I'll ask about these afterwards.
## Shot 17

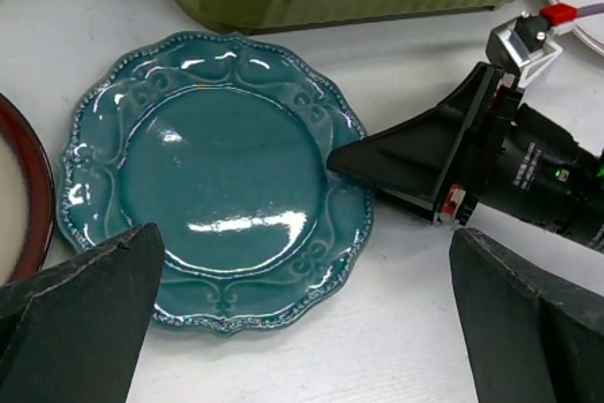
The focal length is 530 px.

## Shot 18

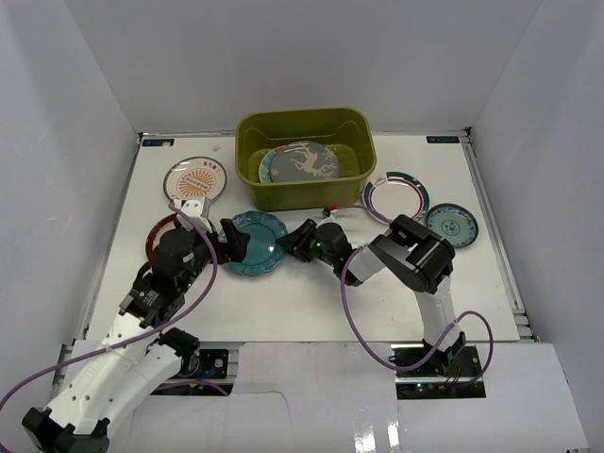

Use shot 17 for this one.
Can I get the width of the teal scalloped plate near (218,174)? 19.8 cm
